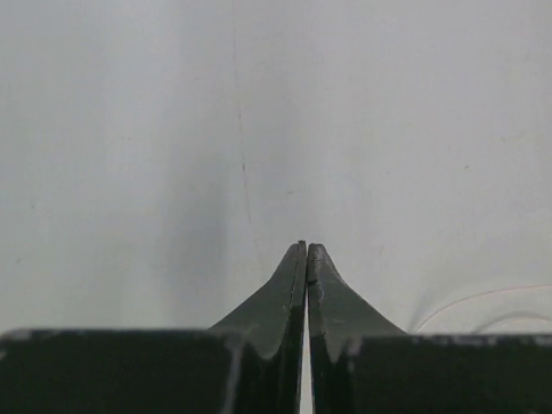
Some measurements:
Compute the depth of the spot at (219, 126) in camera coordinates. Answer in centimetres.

24.9

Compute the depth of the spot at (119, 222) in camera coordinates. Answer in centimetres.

23.6

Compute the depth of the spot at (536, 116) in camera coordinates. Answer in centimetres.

26.1

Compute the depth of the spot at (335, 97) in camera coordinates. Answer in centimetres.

25.6

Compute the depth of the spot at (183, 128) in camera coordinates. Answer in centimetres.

24.7

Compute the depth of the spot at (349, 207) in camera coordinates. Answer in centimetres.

24.4

